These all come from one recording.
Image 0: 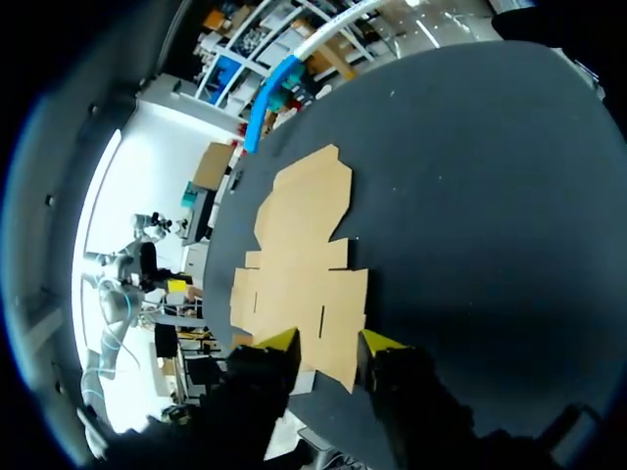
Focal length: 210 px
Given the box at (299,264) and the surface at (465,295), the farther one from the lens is the box at (299,264).
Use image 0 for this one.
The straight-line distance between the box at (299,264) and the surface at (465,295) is nine inches.
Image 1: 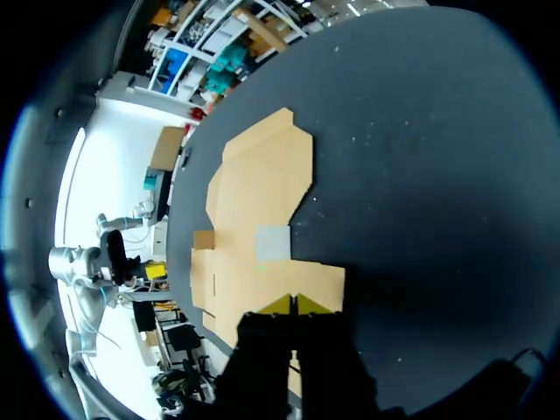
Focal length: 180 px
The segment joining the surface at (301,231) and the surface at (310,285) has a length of two inches.
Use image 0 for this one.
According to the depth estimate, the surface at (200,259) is ninety-seven inches from the camera.
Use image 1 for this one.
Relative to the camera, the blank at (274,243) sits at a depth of nine inches.
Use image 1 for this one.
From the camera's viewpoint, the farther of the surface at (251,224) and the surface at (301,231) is the surface at (251,224).
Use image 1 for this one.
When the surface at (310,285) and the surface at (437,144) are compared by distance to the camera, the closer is the surface at (437,144).
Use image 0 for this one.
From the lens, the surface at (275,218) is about sixteen inches away.
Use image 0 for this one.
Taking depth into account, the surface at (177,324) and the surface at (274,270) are seventy-two inches apart.
